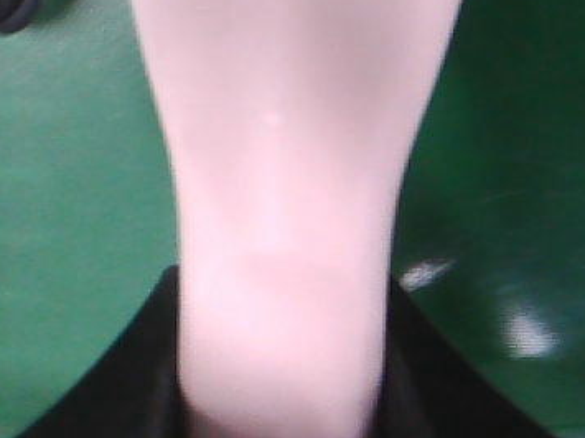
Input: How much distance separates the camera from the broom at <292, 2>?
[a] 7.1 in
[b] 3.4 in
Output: b
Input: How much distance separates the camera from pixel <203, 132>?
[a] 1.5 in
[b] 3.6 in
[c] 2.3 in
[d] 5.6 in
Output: b
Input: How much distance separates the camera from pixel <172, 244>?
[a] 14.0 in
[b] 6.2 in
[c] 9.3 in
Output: c
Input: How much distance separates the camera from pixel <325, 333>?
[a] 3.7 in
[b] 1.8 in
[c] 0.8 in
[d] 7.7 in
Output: a
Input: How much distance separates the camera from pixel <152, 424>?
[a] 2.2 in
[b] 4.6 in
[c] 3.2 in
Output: c
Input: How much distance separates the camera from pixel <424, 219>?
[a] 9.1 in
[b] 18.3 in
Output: a
